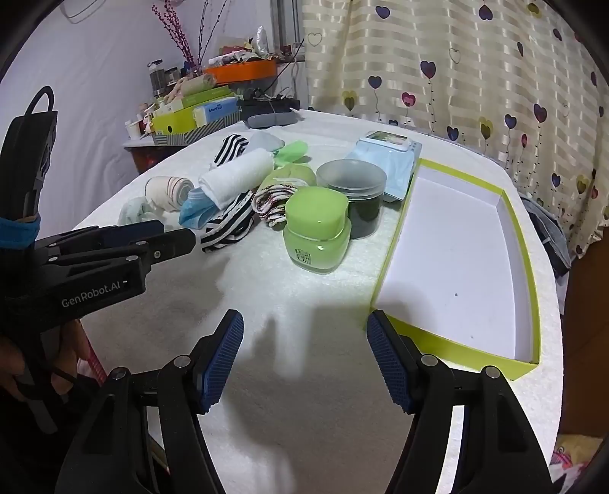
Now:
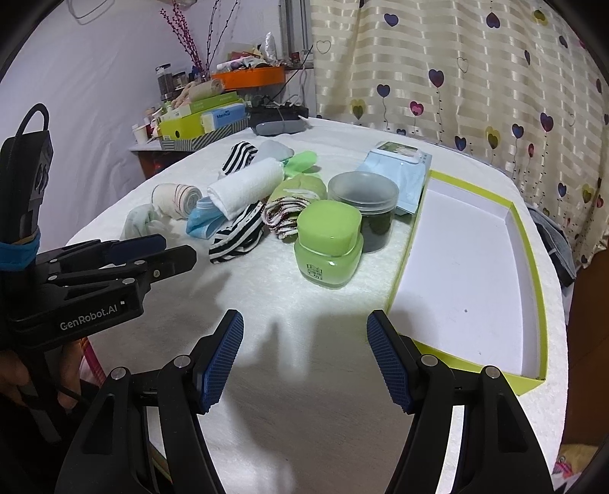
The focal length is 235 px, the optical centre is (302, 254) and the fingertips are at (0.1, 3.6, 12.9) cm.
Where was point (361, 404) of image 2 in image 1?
[354, 389]
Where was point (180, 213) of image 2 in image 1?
[173, 205]
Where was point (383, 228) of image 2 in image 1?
[372, 215]
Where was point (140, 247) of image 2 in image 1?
[139, 231]
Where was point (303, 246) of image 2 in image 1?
[291, 232]
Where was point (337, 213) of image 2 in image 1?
[324, 199]
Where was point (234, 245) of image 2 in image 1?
[225, 234]
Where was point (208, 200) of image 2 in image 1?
[200, 191]
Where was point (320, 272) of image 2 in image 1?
[308, 257]
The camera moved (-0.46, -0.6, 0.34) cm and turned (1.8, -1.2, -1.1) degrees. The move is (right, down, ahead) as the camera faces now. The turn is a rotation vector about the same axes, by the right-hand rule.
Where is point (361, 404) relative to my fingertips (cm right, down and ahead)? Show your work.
Same point in image 1: (354, 389)
Lens distortion: too large to triangulate
Depth ≈ 12.9 cm
Right of the camera ≈ 3.9 cm
Down from the camera ≈ 10.0 cm
From the fingertips = (right, down, depth) − fingertips = (3.9, 10.0, 12.9) − (0.1, 3.6, 12.9) = (3.8, 6.4, 0.0) cm
Would the fingertips close on that exact spot? no
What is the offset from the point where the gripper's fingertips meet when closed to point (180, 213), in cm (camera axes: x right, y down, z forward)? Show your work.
Same point in image 1: (173, 205)
Lens distortion: too large to triangulate
Depth ≈ 27.3 cm
Right of the camera ≈ -15.9 cm
Down from the camera ≈ -5.3 cm
From the fingertips = (right, down, depth) − fingertips = (-15.9, -5.3, 27.3) − (0.1, 3.6, 12.9) = (-16.0, -8.9, 14.4) cm
Would the fingertips close on that exact spot? no
